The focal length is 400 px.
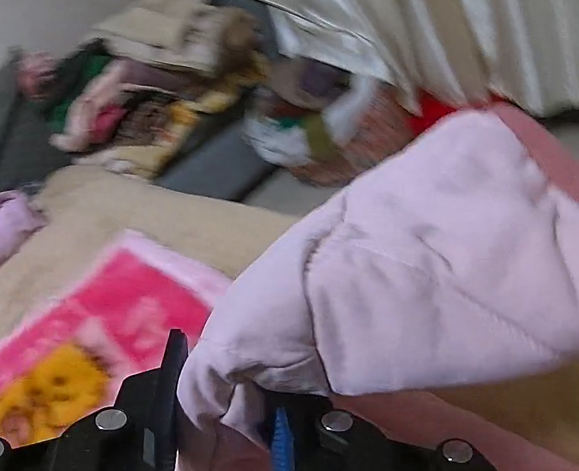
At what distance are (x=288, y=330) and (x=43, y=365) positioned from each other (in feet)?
1.379

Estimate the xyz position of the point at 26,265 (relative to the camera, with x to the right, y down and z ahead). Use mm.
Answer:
(-610, 69, 793)

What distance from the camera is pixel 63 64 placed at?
1.424 meters

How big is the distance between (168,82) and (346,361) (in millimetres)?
1501

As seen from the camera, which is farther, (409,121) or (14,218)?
(409,121)

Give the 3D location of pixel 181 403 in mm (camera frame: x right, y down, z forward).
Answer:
(-24, 39, 86)

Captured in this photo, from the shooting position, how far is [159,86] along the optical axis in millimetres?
1383

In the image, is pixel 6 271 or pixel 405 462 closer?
pixel 405 462

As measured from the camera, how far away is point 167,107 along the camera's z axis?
138.0cm

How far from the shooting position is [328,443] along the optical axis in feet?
0.242

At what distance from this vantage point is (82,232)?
76.5 centimetres

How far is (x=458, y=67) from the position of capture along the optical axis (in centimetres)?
113.4

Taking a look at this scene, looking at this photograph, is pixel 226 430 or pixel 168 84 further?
pixel 168 84

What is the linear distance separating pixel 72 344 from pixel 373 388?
0.402 metres

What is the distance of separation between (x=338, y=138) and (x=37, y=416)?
3.540ft

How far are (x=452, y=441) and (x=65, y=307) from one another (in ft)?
1.821

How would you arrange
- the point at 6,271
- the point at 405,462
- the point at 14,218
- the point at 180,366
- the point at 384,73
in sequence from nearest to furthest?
the point at 405,462 → the point at 180,366 → the point at 6,271 → the point at 14,218 → the point at 384,73

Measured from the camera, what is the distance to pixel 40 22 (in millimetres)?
1584

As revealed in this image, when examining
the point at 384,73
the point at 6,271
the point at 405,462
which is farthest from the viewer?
the point at 384,73

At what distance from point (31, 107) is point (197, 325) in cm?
172.6

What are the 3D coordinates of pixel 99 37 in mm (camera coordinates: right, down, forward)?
(-750, -834, 1380)

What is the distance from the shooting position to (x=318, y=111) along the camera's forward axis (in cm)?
123.8

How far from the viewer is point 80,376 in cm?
36.3
